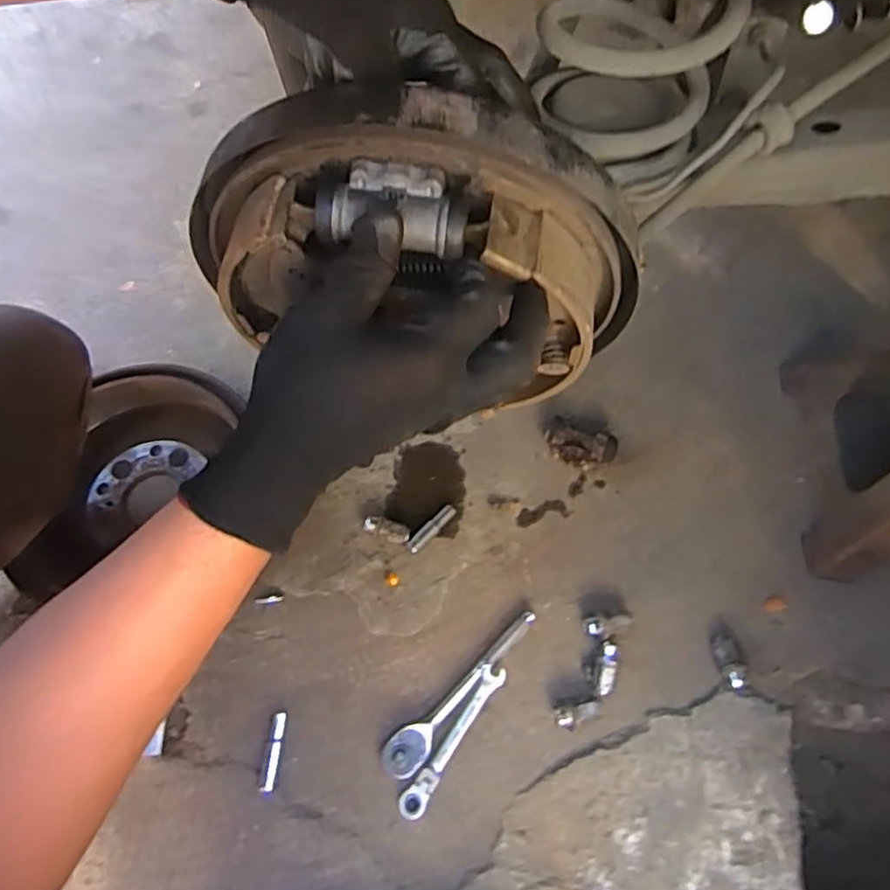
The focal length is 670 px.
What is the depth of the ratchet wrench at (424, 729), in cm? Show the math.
Opposite edges: (532, 612), (385, 772)
Real size across the view ≈ 20.8 cm
Size in pixels = √((532 - 385)² + (772 - 612)²) = 217 px
Depth = focal length · real size / size in pixels = 670 · 20.8 / 217 = 64.2 cm
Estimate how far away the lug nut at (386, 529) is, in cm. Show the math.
Opposite edges: (363, 520), (409, 538)
Real size across the view ≈ 5.3 cm
Size in pixels = √((409 - 363)² + (538 - 520)²) = 49 px
Depth = focal length · real size / size in pixels = 670 · 5.3 / 49 = 72.5 cm
